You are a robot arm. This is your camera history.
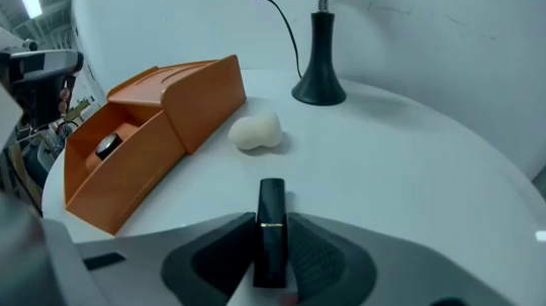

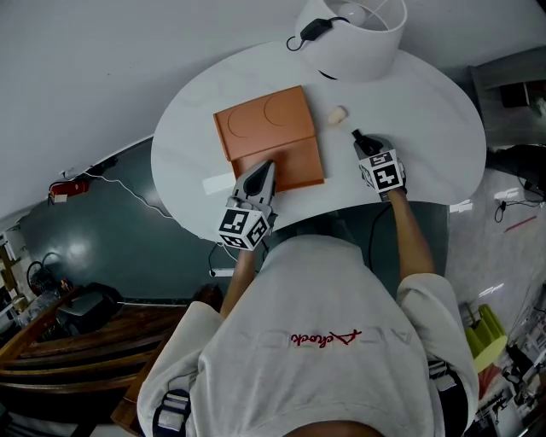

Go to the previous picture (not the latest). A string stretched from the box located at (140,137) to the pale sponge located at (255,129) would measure 110 mm.
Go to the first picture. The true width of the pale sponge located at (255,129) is 31 mm.
